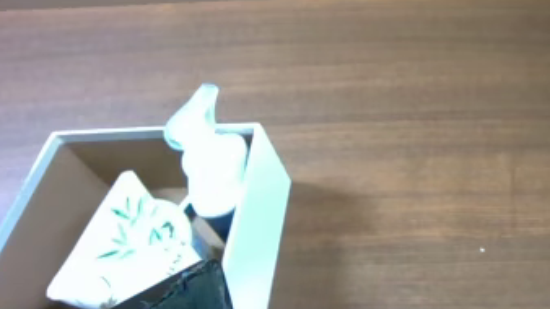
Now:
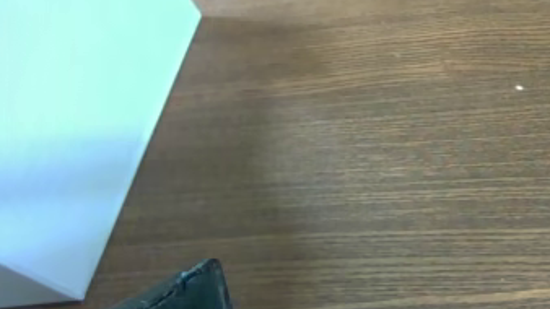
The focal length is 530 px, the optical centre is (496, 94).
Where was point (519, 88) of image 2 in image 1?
[482, 250]
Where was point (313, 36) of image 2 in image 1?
[363, 203]
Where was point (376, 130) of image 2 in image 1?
[403, 273]
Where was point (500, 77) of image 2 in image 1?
[471, 242]
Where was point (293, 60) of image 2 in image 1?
[352, 221]
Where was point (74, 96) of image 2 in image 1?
[254, 263]
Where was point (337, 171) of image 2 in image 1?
[383, 298]
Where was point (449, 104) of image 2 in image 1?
[444, 258]
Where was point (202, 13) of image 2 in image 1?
[291, 179]
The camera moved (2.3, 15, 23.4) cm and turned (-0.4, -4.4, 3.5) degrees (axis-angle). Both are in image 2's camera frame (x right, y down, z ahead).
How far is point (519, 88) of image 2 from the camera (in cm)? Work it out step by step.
Match in image 1: (482, 250)
Lens distortion: small
With the camera's turn undone = (482, 250) rotated by (0.4, 4.4, -3.5) degrees = (532, 246)
Parallax in y = 246 - 88 = 158 px
Pixels from centre = 246 - 94 = 152 px
Depth = (focal length · move down - pixels from centre · move ahead) / parallax = (530 · 15 - 152 · 23.4) / 158 = (7950 - 3556.8) / 158 = 4393.2 / 158 = 27.8 cm
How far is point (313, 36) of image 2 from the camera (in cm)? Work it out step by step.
Match in image 1: (363, 203)
Lens distortion: small
With the camera's turn undone = (363, 203) rotated by (0.4, 4.4, -3.5) degrees = (412, 204)
Parallax in y = 204 - 36 = 168 px
Pixels from centre = 204 - 94 = 110 px
Depth = (focal length · move down - pixels from centre · move ahead) / parallax = (530 · 15 - 110 · 23.4) / 168 = (7950 - 2574) / 168 = 5376 / 168 = 32.0 cm
